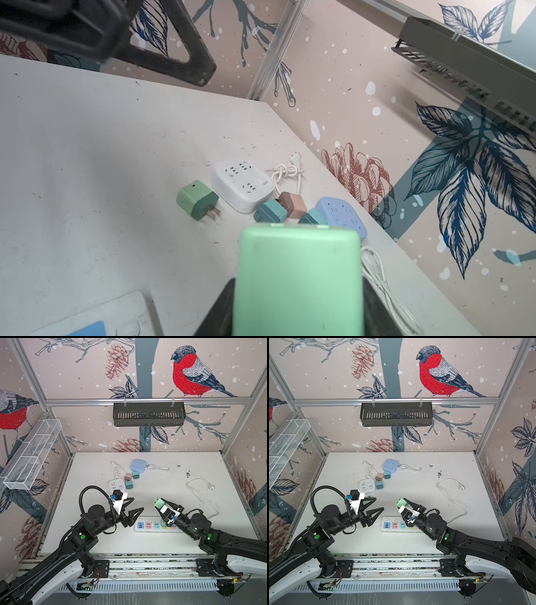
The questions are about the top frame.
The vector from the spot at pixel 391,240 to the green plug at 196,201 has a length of 46.4 cm.
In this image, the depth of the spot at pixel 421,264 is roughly 56.7 cm.
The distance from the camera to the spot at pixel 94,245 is 30.0 cm.
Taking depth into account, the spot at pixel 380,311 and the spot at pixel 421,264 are 62.2 cm apart.
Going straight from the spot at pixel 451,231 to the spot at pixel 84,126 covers 73.5 cm.
